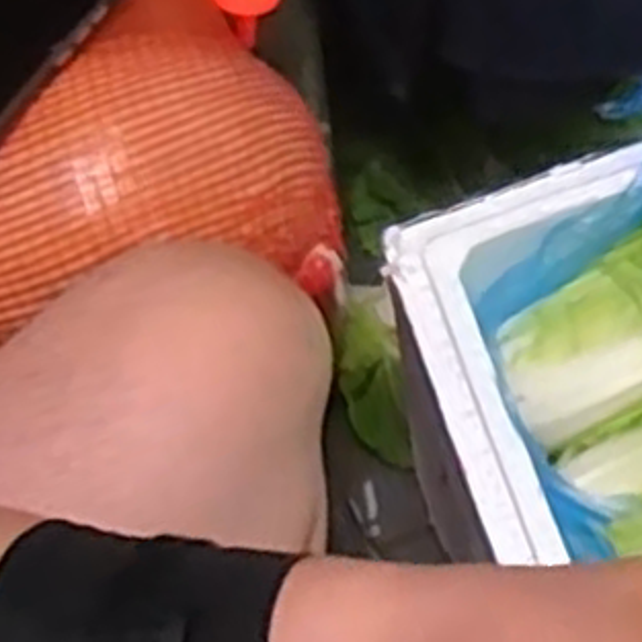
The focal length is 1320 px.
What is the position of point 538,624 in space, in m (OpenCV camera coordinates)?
(0.056, 0.078, 0.337)

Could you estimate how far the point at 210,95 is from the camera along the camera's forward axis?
597mm

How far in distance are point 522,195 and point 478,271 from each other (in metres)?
0.052

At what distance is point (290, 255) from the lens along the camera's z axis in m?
0.615

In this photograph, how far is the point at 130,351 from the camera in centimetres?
48.6

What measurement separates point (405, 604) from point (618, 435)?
0.339m

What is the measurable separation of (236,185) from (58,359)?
136 mm

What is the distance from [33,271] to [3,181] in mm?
40

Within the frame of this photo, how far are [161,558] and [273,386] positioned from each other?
117mm

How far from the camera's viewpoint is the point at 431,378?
2.063 ft

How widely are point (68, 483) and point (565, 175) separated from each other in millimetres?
322

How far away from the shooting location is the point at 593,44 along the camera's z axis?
2.543ft

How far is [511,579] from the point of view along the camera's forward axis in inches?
14.12

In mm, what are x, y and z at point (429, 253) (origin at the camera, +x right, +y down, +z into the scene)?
(54, -34, 654)

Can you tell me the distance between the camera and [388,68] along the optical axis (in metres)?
0.759

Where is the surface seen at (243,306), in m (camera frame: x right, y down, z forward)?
(-0.029, -0.006, 0.506)

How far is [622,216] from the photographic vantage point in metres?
0.661

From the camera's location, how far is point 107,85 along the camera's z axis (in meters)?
0.591
